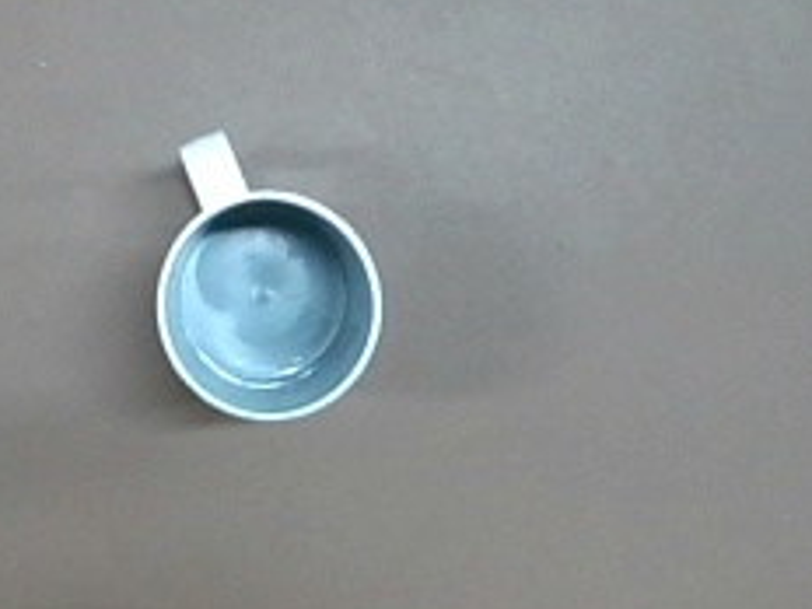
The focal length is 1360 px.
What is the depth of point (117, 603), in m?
0.61
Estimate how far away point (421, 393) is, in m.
0.59
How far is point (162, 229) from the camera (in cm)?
58.0
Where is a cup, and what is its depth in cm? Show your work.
Position in the image: (267, 292)
Edge pixels: (251, 416), (287, 195)
Size in the image = sqrt((287 - 251)^2 + (416 - 195)^2) = 224 px
True size ≈ 9.1 cm
Depth = focal length * true size / size in the image = 1360 * 9.1 / 224 = 55.2 cm
